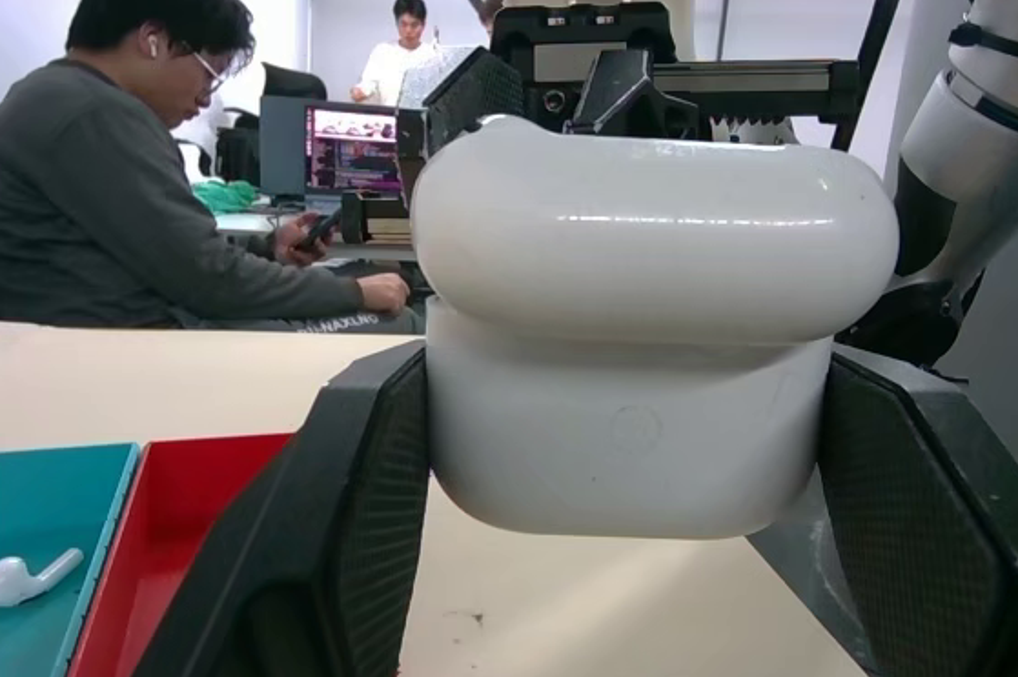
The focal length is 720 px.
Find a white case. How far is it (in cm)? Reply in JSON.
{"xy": [645, 337], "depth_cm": 8.1}
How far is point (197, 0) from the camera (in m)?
1.037
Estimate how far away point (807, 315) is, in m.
0.078
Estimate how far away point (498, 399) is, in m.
0.089
